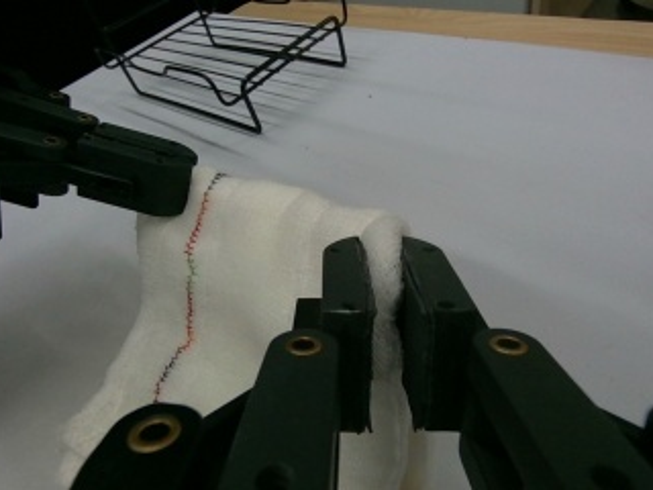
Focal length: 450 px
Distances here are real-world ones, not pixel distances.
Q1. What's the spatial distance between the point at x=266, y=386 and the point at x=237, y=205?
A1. 112 mm

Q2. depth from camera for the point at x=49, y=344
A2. 244 mm

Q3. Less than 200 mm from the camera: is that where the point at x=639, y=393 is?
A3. Yes

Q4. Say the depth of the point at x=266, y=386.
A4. 60 mm

